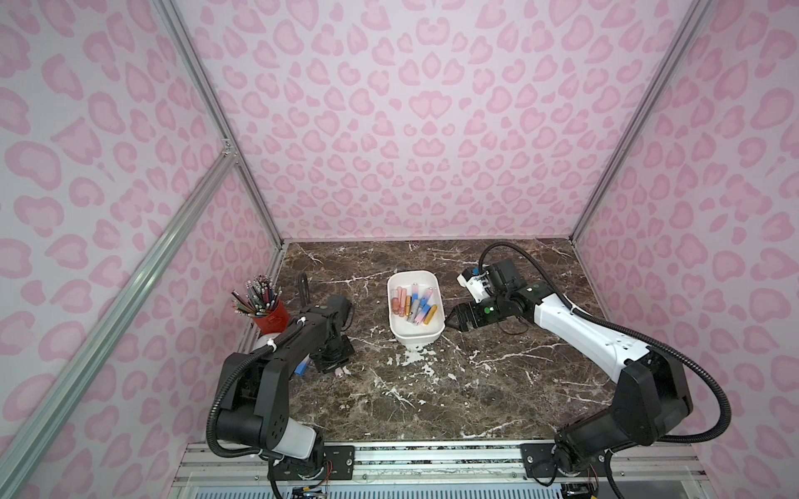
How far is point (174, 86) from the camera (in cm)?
75.0
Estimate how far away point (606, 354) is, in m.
0.479
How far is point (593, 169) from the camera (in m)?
1.047
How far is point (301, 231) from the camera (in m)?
1.249
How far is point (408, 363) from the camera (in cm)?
91.6
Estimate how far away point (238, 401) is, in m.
0.465
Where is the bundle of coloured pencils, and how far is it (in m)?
(261, 296), 0.886 m
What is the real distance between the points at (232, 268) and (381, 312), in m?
0.500
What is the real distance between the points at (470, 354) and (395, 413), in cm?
27.1
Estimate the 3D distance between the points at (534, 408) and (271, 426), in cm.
67.6
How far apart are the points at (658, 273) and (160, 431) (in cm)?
132.5
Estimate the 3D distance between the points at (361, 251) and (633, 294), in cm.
93.6
